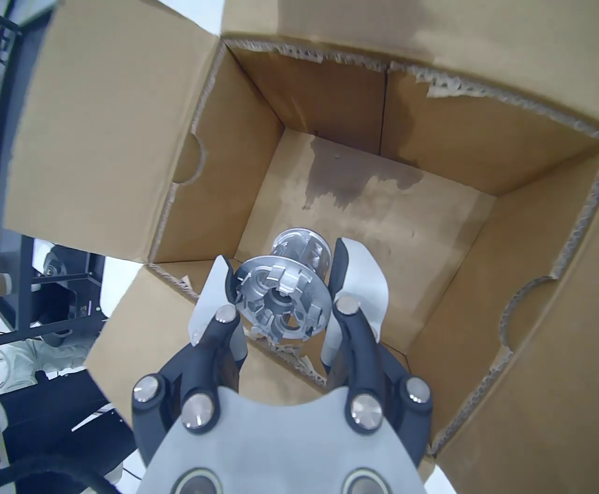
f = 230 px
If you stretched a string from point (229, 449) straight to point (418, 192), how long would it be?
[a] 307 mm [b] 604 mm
a
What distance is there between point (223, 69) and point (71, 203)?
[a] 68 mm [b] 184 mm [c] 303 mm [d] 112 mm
b
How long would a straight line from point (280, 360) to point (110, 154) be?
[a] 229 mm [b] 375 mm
a
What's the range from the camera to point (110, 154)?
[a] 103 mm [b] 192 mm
b
